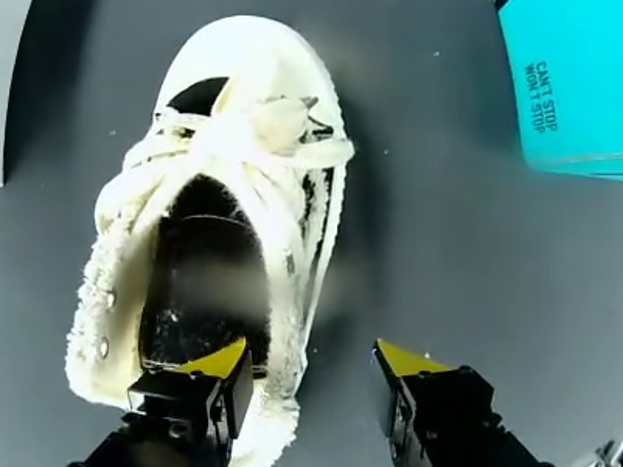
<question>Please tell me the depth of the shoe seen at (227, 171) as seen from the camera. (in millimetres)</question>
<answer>Depth: 99 millimetres.</answer>
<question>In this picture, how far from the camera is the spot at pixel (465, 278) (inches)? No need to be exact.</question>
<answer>The depth is 8 inches.</answer>
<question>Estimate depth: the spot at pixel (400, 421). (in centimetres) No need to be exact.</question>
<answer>I'd estimate 8 centimetres.</answer>
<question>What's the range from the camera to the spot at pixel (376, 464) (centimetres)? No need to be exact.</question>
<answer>Looks like 21 centimetres.</answer>
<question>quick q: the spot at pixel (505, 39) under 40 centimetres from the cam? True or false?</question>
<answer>true</answer>
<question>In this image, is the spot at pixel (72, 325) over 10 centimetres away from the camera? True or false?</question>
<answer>true</answer>
